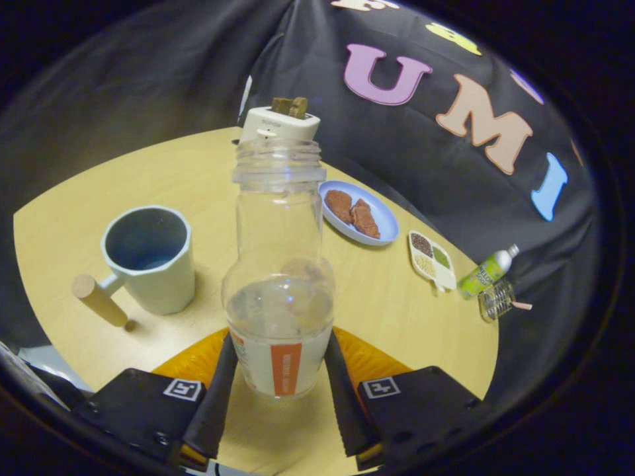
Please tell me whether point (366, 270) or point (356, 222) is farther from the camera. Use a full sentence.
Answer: In this photo, of point (366, 270) and point (356, 222), the more distant one is point (356, 222).
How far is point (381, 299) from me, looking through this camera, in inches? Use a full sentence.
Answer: The depth of point (381, 299) is 12.7 in.
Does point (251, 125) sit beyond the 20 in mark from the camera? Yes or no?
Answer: No.
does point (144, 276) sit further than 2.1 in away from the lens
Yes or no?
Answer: Yes.
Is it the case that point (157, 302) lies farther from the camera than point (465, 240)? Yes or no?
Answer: No.
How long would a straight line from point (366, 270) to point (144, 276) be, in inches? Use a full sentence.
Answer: distance from point (366, 270) to point (144, 276) is roughly 12.6 in
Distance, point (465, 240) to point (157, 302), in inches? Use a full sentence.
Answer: The distance of point (465, 240) from point (157, 302) is about 36.6 in.
